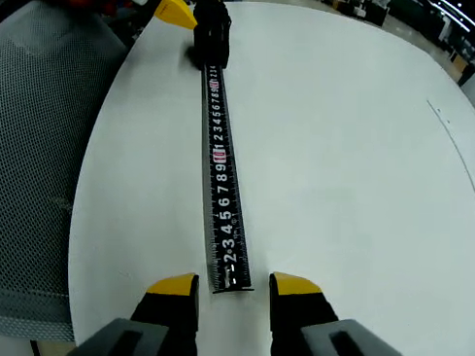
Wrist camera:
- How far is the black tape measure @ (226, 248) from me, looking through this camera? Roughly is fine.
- 13 centimetres, roughly.
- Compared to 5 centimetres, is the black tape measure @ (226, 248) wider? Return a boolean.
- false
